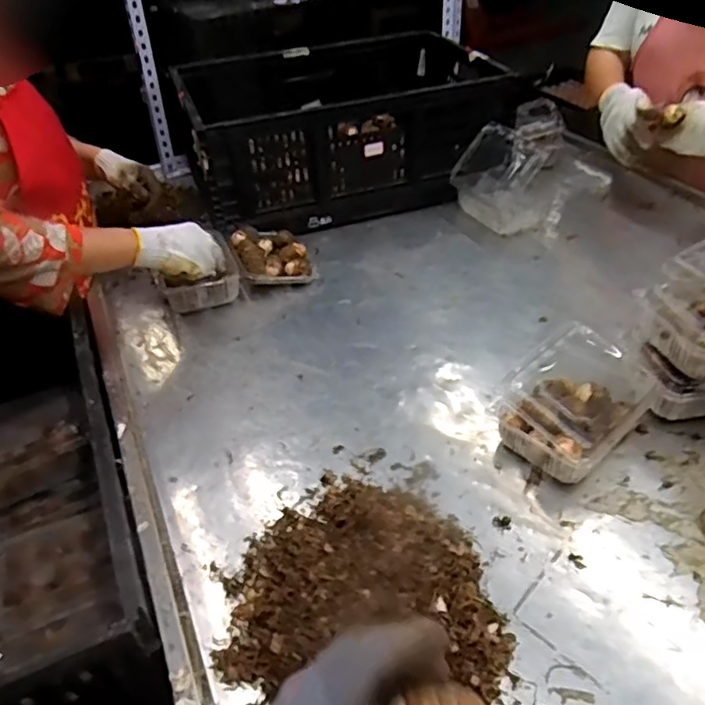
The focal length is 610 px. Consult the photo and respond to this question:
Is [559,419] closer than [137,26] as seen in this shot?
Yes

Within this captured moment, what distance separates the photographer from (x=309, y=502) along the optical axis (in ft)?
2.214

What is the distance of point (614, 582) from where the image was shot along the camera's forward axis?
1.922ft

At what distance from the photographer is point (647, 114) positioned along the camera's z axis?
1076 mm

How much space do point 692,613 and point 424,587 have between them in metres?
0.248

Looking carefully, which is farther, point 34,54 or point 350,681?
point 34,54

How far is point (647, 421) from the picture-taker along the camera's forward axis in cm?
74.9

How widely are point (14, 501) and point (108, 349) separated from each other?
0.232 m

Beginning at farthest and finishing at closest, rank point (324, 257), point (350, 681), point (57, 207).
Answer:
point (324, 257)
point (57, 207)
point (350, 681)

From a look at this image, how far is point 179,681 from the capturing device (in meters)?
0.509

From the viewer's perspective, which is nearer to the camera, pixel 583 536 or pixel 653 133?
pixel 583 536

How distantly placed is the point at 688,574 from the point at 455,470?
246 mm

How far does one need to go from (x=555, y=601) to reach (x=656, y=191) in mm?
935

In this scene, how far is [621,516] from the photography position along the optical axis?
2.119 feet

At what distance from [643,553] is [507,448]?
17.4cm

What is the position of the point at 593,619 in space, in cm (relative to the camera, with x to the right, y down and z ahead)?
(22.0, 24.4, 55.7)

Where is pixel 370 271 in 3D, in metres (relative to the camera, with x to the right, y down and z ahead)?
(0.029, -0.134, 1.013)

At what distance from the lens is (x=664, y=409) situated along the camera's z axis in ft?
2.377

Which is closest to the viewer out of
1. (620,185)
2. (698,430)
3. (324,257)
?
(698,430)

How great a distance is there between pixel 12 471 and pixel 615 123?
1.102 meters

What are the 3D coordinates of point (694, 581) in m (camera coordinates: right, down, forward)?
(0.326, 0.218, 0.582)

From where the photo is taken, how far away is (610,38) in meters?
1.206

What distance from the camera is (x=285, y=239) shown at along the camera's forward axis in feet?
3.348
